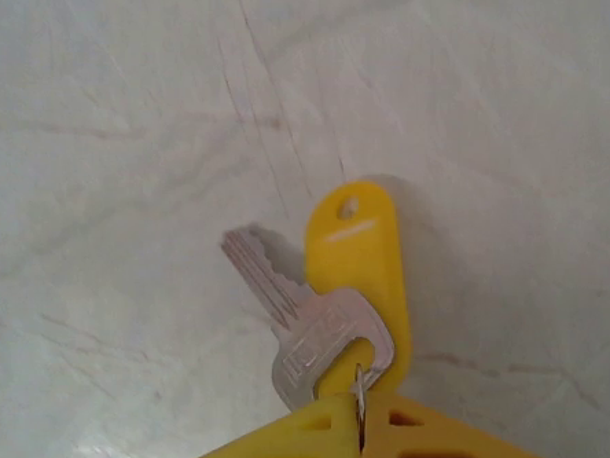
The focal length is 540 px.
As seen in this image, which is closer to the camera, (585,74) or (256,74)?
(585,74)

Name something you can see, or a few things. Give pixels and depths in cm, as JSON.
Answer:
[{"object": "key", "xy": [293, 321], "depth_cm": 11.7}]

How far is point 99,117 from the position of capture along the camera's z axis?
0.470 ft

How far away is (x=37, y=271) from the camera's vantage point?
142 millimetres

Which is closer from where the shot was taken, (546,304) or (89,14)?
(546,304)

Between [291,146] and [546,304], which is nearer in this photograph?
[546,304]

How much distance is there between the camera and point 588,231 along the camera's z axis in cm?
10.7

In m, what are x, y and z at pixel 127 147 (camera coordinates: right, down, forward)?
(-0.044, -0.020, 0.140)

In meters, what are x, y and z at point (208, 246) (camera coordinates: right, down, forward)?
(-0.023, 0.004, 0.130)

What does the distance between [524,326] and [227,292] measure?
0.07 m

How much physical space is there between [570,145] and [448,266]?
0.120 ft

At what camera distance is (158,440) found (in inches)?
4.98

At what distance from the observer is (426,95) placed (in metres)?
0.12

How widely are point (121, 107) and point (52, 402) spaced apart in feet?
0.24

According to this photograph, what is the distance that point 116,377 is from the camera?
132 mm

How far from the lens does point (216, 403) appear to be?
124 millimetres

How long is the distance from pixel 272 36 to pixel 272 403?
0.09 meters

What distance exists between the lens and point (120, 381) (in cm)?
13.1
